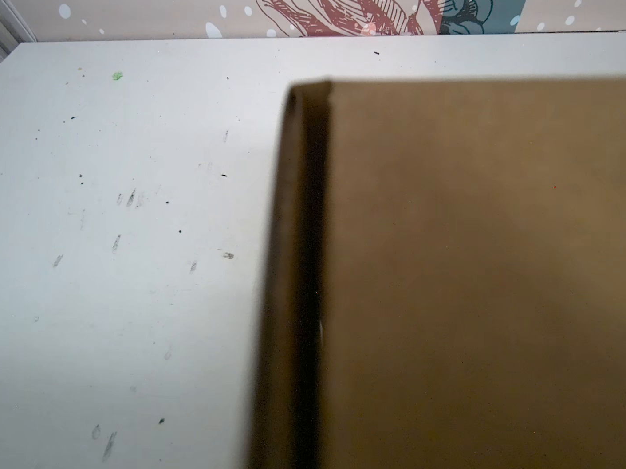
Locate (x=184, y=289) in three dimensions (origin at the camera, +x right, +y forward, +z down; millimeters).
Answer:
(-83, 199, 33)

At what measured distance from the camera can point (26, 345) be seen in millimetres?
189

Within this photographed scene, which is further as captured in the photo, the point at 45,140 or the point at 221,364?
the point at 45,140

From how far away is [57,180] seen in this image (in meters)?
0.254

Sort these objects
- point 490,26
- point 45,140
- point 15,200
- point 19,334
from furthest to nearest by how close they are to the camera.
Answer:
point 490,26 → point 45,140 → point 15,200 → point 19,334

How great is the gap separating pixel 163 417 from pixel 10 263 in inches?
6.38

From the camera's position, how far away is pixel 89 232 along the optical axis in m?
0.226

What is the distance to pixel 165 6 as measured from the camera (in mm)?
360

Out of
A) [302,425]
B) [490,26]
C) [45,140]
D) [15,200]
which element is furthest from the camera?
[490,26]

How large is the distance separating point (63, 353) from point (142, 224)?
0.283ft

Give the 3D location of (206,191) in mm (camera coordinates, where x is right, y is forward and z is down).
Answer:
(-83, 236, -32)

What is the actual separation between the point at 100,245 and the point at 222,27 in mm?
298

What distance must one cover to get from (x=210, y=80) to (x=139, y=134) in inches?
3.52

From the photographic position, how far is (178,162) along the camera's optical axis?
254 mm

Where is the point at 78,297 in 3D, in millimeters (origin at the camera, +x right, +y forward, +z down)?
(-154, 202, 38)

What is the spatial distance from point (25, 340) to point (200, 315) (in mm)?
108

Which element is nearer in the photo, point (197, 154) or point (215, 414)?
point (215, 414)

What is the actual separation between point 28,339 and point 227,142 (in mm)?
183

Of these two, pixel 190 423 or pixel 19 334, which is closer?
pixel 190 423

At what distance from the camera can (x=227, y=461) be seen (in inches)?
6.05

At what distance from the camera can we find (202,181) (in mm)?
242

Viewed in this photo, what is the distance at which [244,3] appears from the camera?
35.0cm

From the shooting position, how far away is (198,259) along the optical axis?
0.684 ft
